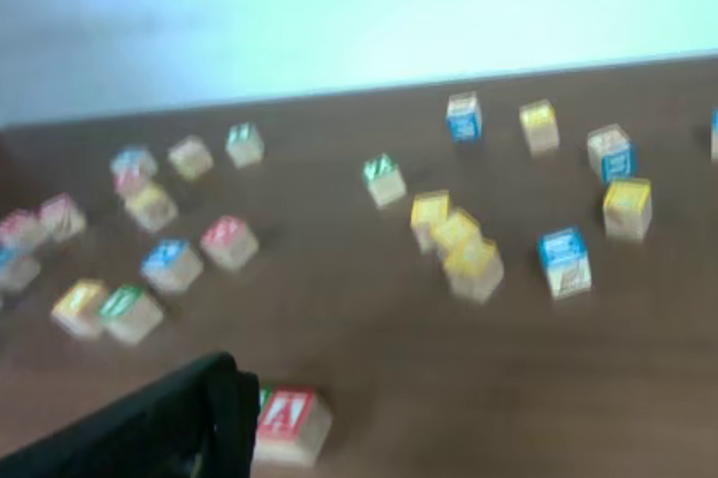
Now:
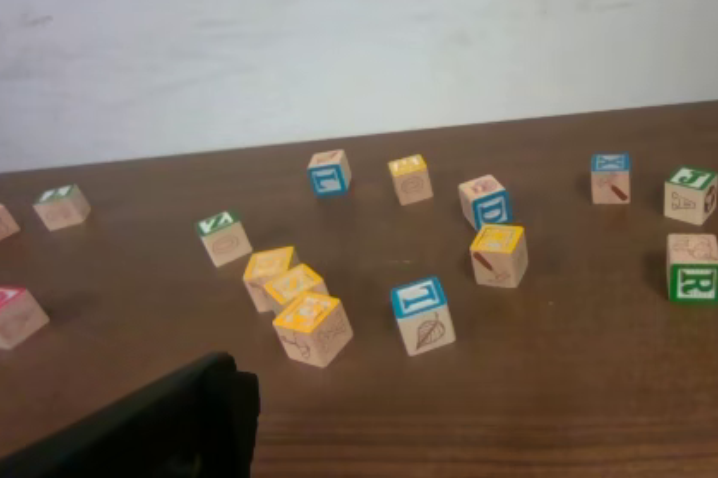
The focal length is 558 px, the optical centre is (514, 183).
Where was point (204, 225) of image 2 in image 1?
[368, 171]
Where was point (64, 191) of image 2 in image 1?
[245, 131]
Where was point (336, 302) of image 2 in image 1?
[492, 248]
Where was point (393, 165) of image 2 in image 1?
[524, 116]
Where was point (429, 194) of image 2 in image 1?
[556, 141]
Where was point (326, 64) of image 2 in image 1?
[454, 12]
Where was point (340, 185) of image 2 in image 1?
[474, 130]
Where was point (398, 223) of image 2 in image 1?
[530, 170]
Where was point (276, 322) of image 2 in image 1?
[446, 264]
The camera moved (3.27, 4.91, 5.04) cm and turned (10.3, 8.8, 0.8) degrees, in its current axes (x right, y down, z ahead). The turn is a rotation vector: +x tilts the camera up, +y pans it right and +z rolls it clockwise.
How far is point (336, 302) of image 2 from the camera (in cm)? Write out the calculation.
Match in image 1: (492, 248)
Lens distortion: small
Without the rotation = (492, 248) rotated by (-10.3, -8.8, -0.8) degrees = (404, 356)
Parallax in x = 404 - 336 = 68 px
Pixels from centre = 404 - 514 = -110 px
Depth = (focal length · move right - pixels from centre · move ahead) / parallax = (558 · 3.27 - (-110) · 5.04) / 68 = (1824.66 - (-554.4)) / 68 = 2379.06 / 68 = 35.0 cm
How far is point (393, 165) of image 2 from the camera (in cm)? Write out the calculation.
Match in image 1: (524, 116)
Lens distortion: small
Without the rotation = (524, 116) rotated by (-10.3, -8.8, -0.8) degrees = (438, 217)
Parallax in y = 217 - 165 = 52 px
Pixels from centre = 217 - 183 = 34 px
Depth = (focal length · move down - pixels from centre · move ahead) / parallax = (558 · 4.91 - 34 · 5.04) / 52 = (2739.78 - 171.36) / 52 = 2568.42 / 52 = 49.4 cm
